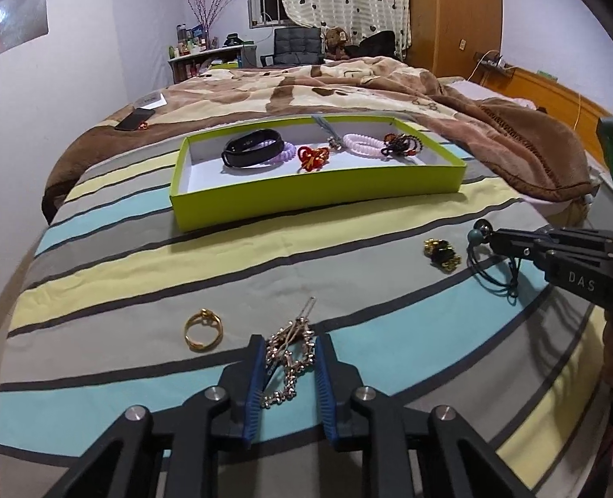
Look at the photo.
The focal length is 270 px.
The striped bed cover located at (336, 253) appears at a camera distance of seven inches.
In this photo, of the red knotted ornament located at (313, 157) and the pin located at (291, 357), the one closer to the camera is the pin.
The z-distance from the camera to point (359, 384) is three inches.
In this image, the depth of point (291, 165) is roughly eleven inches.
